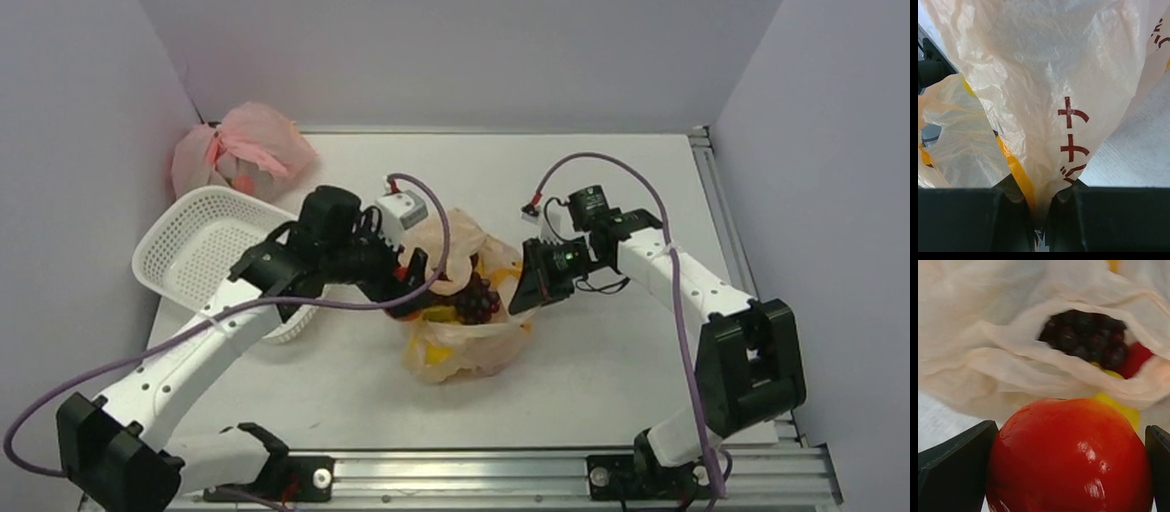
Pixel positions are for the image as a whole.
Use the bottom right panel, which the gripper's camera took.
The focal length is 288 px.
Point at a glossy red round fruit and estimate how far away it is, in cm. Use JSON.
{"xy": [1070, 482], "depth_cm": 11.0}
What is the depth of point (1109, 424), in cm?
12.4
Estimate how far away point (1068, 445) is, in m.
0.115
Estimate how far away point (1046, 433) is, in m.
0.118
